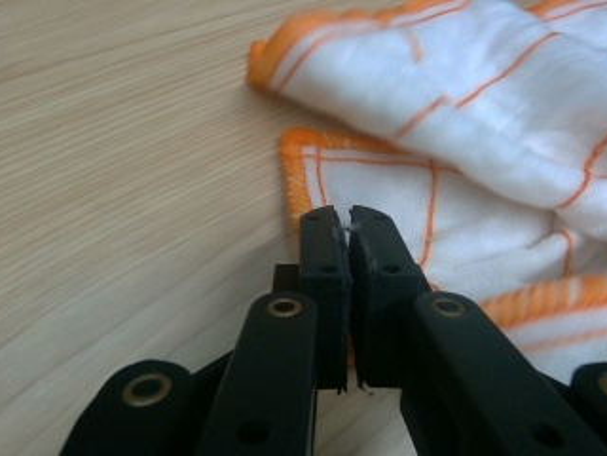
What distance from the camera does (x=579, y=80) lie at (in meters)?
0.129

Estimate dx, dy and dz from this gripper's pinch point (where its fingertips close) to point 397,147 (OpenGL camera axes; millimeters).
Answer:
(18, 32, -10)

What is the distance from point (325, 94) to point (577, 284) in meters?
0.081

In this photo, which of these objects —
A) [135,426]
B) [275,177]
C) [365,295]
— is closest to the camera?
[135,426]

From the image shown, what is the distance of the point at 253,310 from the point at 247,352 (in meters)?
0.011

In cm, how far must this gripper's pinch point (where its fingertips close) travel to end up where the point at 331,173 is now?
2.4

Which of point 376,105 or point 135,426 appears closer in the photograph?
point 135,426

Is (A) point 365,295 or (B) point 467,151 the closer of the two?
(A) point 365,295

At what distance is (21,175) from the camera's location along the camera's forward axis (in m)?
0.126

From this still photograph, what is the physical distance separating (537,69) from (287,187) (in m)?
0.093

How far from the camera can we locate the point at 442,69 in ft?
0.452

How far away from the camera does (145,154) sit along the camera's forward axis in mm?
133

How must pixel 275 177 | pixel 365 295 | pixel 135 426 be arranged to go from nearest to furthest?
pixel 135 426
pixel 365 295
pixel 275 177

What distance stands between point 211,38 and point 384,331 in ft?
0.440

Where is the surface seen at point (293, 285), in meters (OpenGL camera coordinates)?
(-0.002, -0.012, -0.085)

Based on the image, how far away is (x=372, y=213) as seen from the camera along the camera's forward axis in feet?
0.324

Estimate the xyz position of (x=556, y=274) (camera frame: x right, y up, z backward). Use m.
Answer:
(0.062, -0.011, -0.101)

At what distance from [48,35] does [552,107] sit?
18.1 cm

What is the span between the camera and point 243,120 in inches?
5.57

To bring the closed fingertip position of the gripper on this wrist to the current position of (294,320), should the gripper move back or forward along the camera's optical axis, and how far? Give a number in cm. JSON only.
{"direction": "back", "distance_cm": 4.5}

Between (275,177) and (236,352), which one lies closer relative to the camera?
(236,352)

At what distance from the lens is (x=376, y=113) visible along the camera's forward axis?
0.119 m

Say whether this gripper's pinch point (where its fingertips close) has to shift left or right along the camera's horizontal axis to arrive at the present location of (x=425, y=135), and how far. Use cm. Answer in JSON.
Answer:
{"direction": "right", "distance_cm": 2.5}

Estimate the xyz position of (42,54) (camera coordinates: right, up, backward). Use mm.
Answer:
(-96, 64, -150)

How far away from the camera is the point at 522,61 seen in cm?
13.9

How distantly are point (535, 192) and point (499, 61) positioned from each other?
2.32 inches

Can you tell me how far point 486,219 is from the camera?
0.110m
